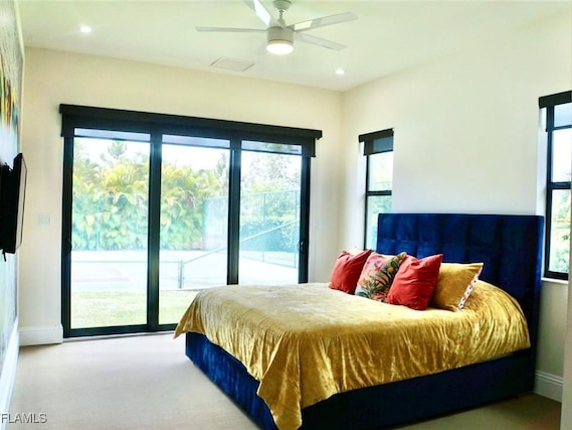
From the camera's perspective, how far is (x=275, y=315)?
9.93 feet

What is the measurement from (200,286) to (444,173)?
299 cm

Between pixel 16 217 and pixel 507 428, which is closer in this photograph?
pixel 16 217

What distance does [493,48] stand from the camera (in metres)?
4.00

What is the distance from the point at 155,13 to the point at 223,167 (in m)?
2.09

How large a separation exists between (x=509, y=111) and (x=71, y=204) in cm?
428

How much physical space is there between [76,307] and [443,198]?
3.91m

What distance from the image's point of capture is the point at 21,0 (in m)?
3.50

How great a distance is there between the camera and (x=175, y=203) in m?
5.25

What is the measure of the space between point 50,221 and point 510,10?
4526 millimetres

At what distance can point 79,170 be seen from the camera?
16.0 ft

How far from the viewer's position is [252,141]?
18.3 feet

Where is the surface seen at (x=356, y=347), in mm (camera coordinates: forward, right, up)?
(2753, 422, -795)

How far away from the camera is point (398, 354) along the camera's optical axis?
288 cm

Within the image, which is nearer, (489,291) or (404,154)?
(489,291)

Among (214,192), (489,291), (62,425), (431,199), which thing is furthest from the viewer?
(214,192)

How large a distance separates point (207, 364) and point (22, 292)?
2.15 meters

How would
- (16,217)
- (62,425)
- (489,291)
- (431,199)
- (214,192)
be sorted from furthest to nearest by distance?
(214,192), (431,199), (489,291), (62,425), (16,217)

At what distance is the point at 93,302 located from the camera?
4976 millimetres

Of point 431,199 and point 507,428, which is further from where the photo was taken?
point 431,199

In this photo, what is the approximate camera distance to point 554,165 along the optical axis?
11.8ft

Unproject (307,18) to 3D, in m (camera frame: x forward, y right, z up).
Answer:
(3.73, 0.17, 1.59)

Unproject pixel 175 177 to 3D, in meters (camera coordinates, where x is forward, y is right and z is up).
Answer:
(5.24, -1.25, 0.42)
